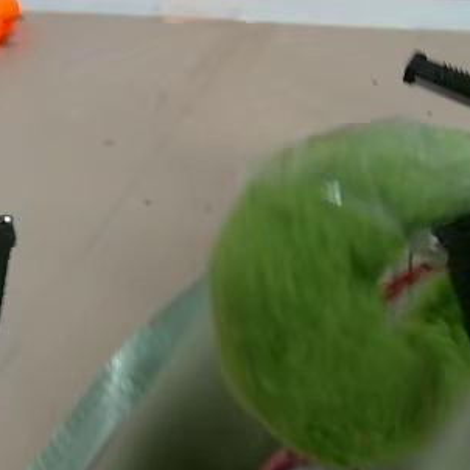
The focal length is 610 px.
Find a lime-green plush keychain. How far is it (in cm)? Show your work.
Pixel: (349, 375)
Edges: (286, 444), (427, 125)
Span in pixels = sqrt((427 - 286)^2 + (444 - 125)^2) = 349 px
Physical span ≈ 6.1 cm
Depth = focal length * physical span / span in pixels = 610 * 6.1 / 349 = 10.7 cm
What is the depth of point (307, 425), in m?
0.105
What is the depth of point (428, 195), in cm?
9.9
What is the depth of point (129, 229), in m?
0.410
